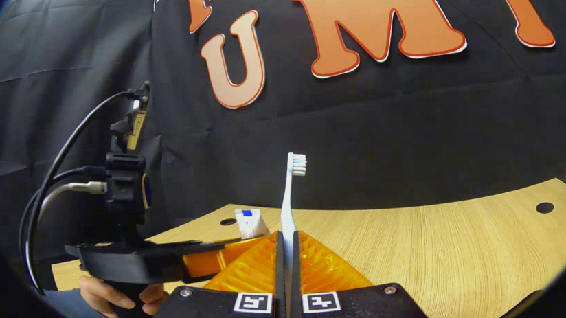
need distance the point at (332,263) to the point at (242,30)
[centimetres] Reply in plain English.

The distance from the point at (332,263) to the point at (242,30) is 70.2 centimetres.

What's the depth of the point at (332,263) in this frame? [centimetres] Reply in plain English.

Looking through the camera, the point at (332,263) is about 10.5 centimetres away.

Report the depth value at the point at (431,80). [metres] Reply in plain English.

The distance between the lens and the point at (431,80) is 0.346 metres.

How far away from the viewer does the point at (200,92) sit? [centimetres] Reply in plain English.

The range from the camera to the point at (200,92) is 76.3 centimetres.

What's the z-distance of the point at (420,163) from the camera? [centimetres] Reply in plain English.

Looking through the camera, the point at (420,163) is about 43.4 centimetres away.

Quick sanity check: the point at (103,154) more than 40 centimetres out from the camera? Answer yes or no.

Yes

